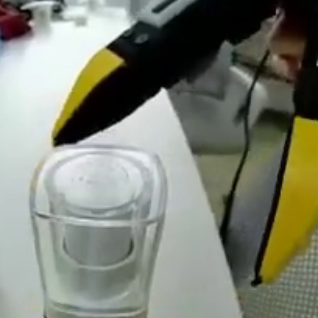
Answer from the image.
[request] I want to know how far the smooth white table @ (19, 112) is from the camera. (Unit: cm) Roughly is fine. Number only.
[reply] 37
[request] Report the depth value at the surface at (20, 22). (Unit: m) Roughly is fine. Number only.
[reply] 0.78
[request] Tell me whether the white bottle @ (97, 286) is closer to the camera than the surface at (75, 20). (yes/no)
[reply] Yes.
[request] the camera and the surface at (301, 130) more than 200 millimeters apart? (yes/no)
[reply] No.
